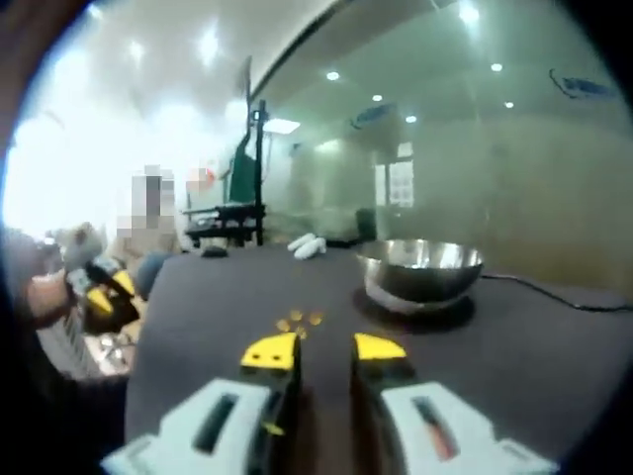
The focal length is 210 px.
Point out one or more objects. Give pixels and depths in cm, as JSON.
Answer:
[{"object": "stainless steel bowl", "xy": [420, 271], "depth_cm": 19.8}]

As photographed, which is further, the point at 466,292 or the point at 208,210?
the point at 208,210

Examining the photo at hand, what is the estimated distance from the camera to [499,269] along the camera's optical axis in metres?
0.405

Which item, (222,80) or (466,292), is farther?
(222,80)

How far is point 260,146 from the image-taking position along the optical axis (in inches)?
36.49

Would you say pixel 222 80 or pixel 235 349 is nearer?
pixel 235 349

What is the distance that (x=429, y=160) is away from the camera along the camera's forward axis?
0.556 meters

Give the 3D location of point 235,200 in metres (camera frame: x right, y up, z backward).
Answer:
(-0.397, 0.176, -0.847)

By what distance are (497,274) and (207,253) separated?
83.9 centimetres

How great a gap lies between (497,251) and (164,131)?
3.932 meters

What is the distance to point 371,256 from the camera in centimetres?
33.3

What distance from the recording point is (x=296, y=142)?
1196 millimetres

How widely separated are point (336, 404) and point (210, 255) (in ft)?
2.039

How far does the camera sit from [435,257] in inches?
12.97

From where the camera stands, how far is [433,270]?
19.3cm

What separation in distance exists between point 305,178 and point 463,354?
113.6 centimetres

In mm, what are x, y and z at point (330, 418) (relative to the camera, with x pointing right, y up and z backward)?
(4, -135, -115)

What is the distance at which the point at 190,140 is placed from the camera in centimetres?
237.2
